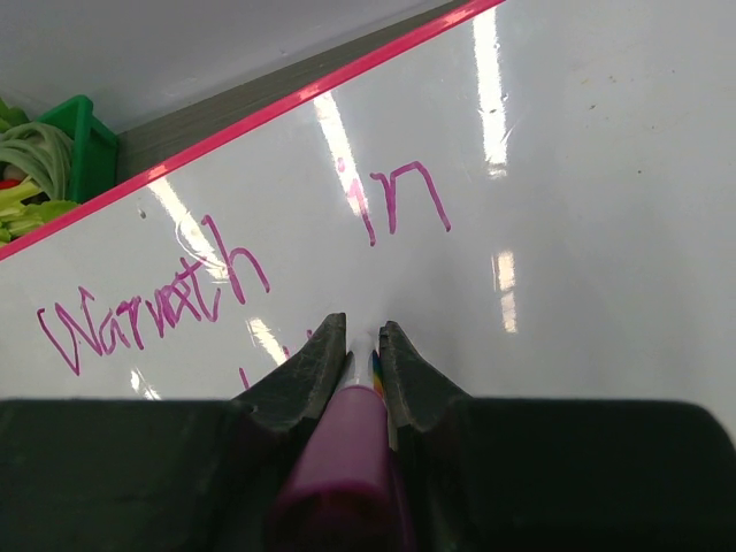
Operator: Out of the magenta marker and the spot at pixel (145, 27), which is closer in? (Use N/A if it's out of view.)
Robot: The magenta marker.
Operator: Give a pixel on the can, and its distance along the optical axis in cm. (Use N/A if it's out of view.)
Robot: N/A
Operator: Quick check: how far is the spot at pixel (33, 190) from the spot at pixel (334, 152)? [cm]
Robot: 41.8 centimetres.
